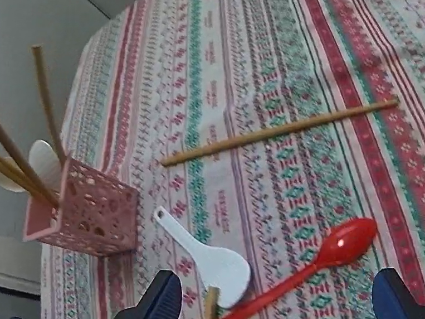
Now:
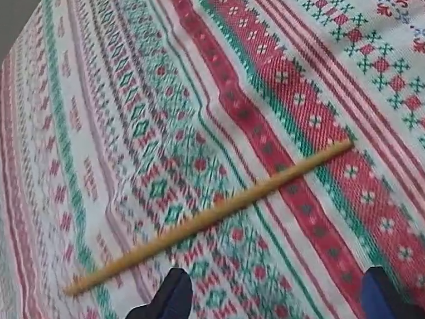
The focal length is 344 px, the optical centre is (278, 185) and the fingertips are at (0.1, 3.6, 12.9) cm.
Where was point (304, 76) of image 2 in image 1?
[381, 65]
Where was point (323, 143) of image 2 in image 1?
[382, 100]
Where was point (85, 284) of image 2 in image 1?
[181, 158]
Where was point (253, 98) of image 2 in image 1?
[349, 69]
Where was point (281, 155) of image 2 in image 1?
[356, 100]
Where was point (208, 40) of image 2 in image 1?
[327, 34]
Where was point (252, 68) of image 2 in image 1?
[352, 55]
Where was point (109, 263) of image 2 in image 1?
[213, 144]
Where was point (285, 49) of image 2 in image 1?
[374, 49]
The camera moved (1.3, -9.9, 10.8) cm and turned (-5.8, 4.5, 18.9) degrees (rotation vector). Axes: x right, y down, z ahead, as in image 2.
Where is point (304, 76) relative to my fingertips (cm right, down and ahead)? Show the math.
Same point in image 1: (381, 65)
Lens distortion: too large to triangulate
Depth by eye ~ 16.5 cm
Right of the camera ~ 1.3 cm
Down from the camera ~ -5.5 cm
Offset = (right, down, depth) - fingertips = (1.3, -5.5, 16.5) - (0.1, 3.6, 12.9) = (1.2, -9.1, 3.6) cm
Is that point where the fingertips would close? no
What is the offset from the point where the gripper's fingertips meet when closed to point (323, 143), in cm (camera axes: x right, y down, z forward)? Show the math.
Same point in image 1: (382, 100)
Lens distortion: too large to triangulate
Depth by eye ~ 15.9 cm
Right of the camera = (x - centre x) * depth / focal length = (323 - 278) * 15.9 / 344 = 2.1 cm
Down from the camera = (y - centre y) * depth / focal length = (143 - 185) * 15.9 / 344 = -1.9 cm
Offset = (right, down, depth) - fingertips = (2.1, -1.9, 15.9) - (0.1, 3.6, 12.9) = (2.0, -5.5, 3.0) cm
Is that point where the fingertips would close? no
